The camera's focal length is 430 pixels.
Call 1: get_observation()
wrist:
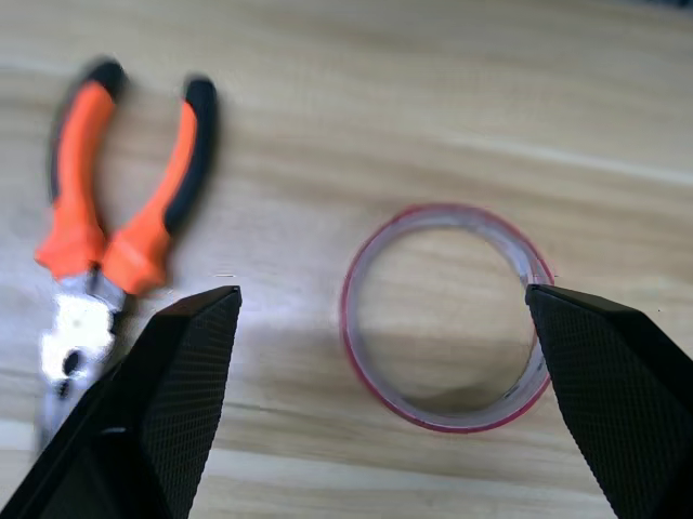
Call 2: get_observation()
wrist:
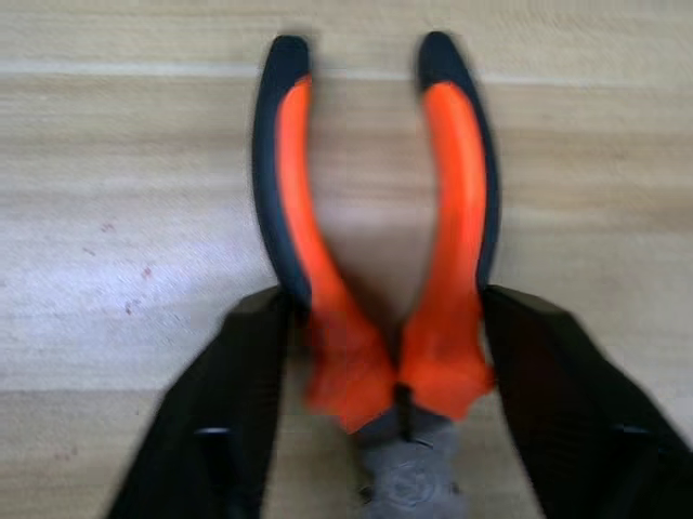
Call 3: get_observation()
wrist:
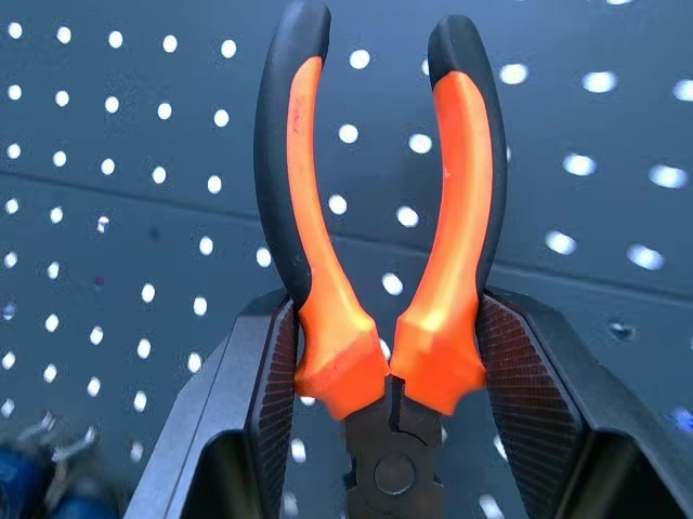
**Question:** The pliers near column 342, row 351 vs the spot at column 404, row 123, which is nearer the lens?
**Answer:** Between the spot at column 404, row 123 and the pliers near column 342, row 351, the nearer to the camera turns out to be the pliers near column 342, row 351.

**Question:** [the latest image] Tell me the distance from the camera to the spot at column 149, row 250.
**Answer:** The photo places the spot at column 149, row 250 at a depth of 162 millimetres.

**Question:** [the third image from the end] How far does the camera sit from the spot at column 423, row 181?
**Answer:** The camera's distance to the spot at column 423, row 181 comes out to 203 millimetres.

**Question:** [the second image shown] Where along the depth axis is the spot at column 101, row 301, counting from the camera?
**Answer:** Measured from the camera, the spot at column 101, row 301 is 104 millimetres away.

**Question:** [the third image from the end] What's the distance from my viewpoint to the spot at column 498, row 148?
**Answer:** The distance between the lens and the spot at column 498, row 148 is 214 millimetres.

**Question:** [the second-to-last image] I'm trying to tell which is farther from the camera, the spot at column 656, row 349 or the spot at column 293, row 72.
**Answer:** Of the spot at column 656, row 349 and the spot at column 293, row 72, the more distant from the viewpoint is the spot at column 656, row 349.

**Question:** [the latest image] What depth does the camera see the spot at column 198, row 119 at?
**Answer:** The estimated depth of the spot at column 198, row 119 from the camera is 159 millimetres.

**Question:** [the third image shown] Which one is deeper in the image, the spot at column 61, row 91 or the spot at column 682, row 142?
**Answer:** Between the spot at column 682, row 142 and the spot at column 61, row 91, the object deeper in the scene is the spot at column 61, row 91.

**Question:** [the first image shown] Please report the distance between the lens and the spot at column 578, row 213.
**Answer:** The spot at column 578, row 213 lies at roughly 211 millimetres from the camera.

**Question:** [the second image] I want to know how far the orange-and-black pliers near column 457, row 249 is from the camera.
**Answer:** From where the picture was taken, the orange-and-black pliers near column 457, row 249 are about 96 millimetres away.

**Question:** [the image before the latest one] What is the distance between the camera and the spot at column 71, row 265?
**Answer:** The z-distance from the camera to the spot at column 71, row 265 is 104 millimetres.

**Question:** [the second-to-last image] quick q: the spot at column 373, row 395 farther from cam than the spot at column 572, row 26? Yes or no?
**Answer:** no

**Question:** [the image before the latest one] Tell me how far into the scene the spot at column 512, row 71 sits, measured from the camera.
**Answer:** Along the camera's viewing axis, the spot at column 512, row 71 is 120 millimetres out.

